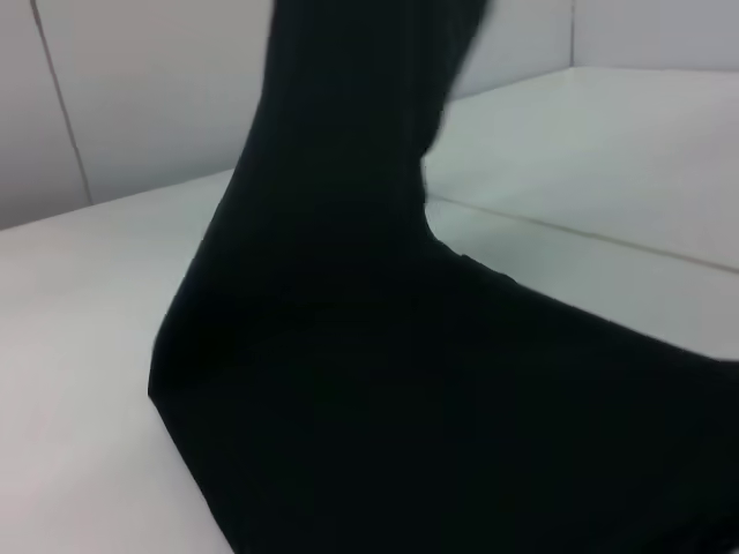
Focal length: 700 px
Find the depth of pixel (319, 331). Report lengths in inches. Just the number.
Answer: 17
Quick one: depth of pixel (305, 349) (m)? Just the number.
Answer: 0.40
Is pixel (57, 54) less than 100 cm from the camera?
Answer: Yes
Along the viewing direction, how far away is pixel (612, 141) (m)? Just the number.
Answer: 0.75
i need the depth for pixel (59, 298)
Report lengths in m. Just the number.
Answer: 0.53
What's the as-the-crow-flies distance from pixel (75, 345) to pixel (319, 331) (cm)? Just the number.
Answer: 16
